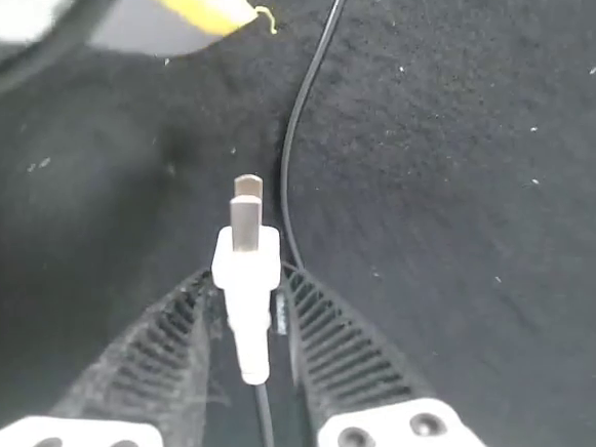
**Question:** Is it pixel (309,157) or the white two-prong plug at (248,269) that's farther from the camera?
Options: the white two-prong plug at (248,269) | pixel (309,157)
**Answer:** pixel (309,157)

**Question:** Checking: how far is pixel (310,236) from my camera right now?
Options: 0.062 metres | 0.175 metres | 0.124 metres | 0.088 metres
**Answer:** 0.175 metres

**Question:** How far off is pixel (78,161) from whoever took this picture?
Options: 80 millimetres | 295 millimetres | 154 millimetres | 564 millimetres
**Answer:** 154 millimetres

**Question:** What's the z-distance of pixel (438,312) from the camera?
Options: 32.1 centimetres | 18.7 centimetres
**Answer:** 18.7 centimetres

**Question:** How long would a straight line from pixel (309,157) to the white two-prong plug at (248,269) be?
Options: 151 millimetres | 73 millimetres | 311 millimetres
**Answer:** 73 millimetres

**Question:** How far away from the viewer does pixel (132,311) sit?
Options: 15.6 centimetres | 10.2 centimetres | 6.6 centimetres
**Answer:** 15.6 centimetres

